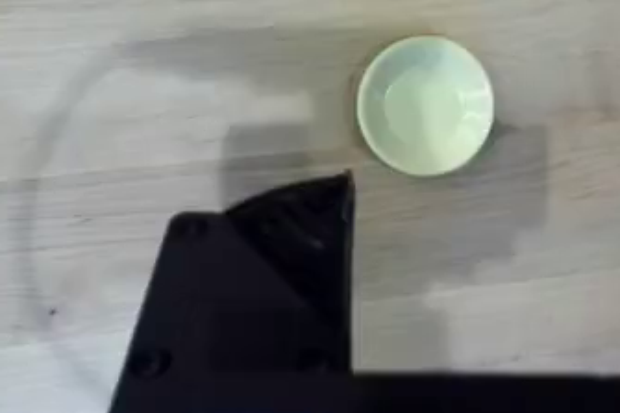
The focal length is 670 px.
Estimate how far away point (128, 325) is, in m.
0.38
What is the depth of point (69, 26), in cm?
37.1
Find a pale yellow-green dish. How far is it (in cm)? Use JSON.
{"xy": [426, 97], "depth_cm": 39.3}
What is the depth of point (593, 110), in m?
0.41
